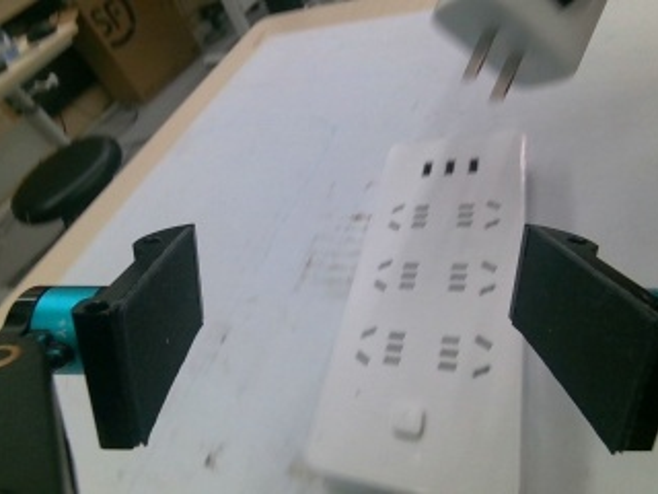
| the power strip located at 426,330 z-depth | 21.3 centimeters. |
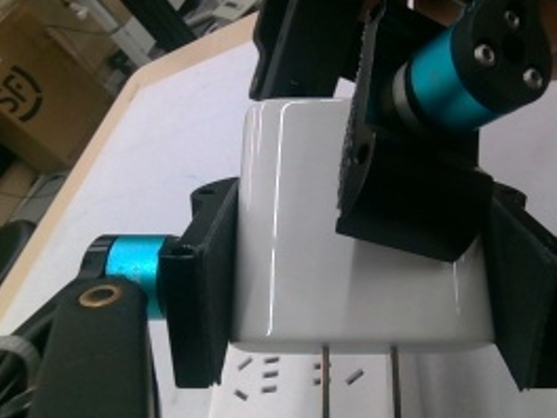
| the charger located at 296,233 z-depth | 8.7 centimeters. |
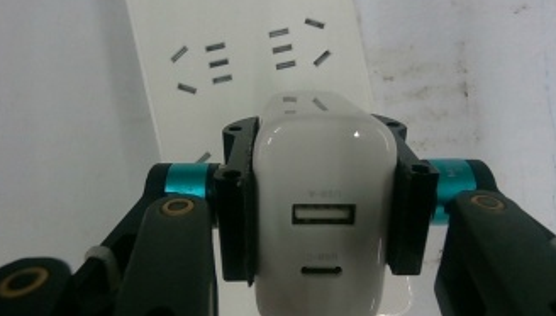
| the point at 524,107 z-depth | 17.0 centimeters. |
